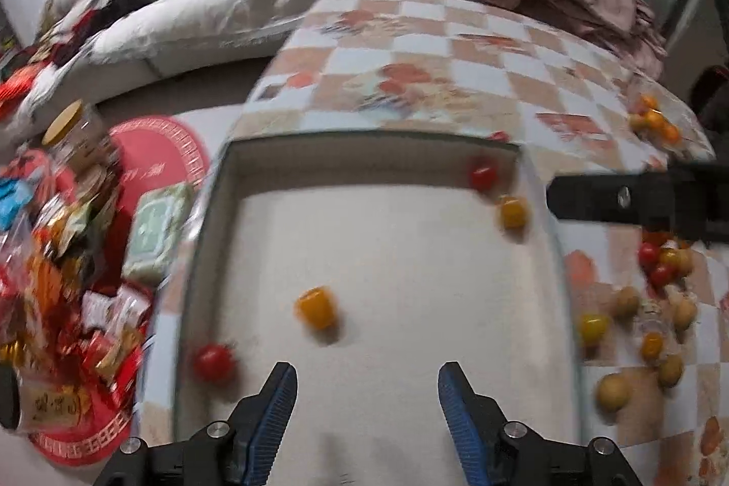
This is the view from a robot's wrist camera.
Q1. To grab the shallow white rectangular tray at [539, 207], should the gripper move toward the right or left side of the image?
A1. right

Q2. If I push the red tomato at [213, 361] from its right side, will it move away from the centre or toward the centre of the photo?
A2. away from the centre

